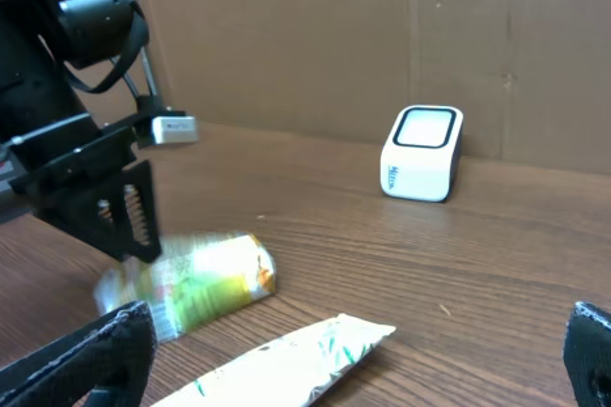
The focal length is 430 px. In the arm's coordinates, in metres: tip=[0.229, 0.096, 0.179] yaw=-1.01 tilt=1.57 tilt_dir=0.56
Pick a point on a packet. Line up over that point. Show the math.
Packet: pixel (287, 372)
Spot straight below the gripper: below the image
Gap right in the image ~ -0.056 m
Gap up in the image ~ 0.119 m
Image right, in the arm's axes = (cos(yaw), sin(yaw)) = (cos(-1.01), sin(-1.01)) = (0.532, -0.847)
Image up, in the arm's axes = (-sin(yaw), cos(yaw)) = (0.847, 0.532)
Move = gap right * image right + gap up * image up = -0.056 * (0.532, -0.847) + 0.119 * (0.847, 0.532) = (0.071, 0.111) m
Target = tip + move = (0.229, 0.096) + (0.071, 0.111) = (0.300, 0.207) m
Distance to move = sqrt(0.071**2 + 0.111**2) = 0.132 m
Lined up before the move (within 0.02 m)? 0.132 >= 0.02, so no
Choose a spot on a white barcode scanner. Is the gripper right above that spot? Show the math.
White barcode scanner: pixel (420, 153)
Spot straight below the gripper: below the image
Gap right in the image ~ 0.065 m
Gap up in the image ~ 0.412 m
Image right, in the arm's axes = (cos(yaw), sin(yaw)) = (cos(-1.01), sin(-1.01)) = (0.532, -0.847)
Image up, in the arm's axes = (-sin(yaw), cos(yaw)) = (0.847, 0.532)
Move = gap right * image right + gap up * image up = 0.065 * (0.532, -0.847) + 0.412 * (0.847, 0.532) = (0.384, 0.164) m
Target = tip + move = (0.229, 0.096) + (0.384, 0.164) = (0.613, 0.260) m
Distance to move = sqrt(0.384**2 + 0.164**2) = 0.418 m
Lined up (within 0.02 m)? 0.418 >= 0.02, so no
